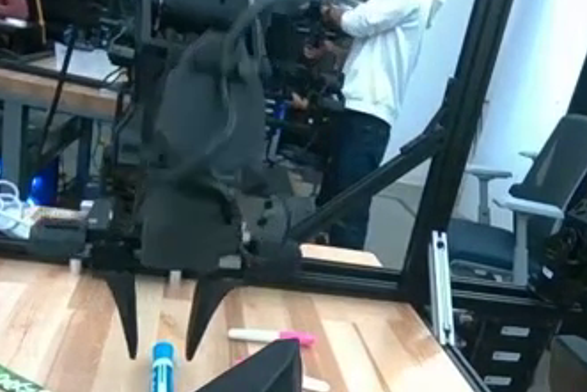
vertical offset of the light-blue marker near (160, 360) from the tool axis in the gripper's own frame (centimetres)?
You'd move 18.8 cm down.
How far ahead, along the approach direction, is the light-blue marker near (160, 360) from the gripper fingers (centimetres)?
The light-blue marker near (160, 360) is 33.6 cm ahead.
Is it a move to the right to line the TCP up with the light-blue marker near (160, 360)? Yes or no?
no
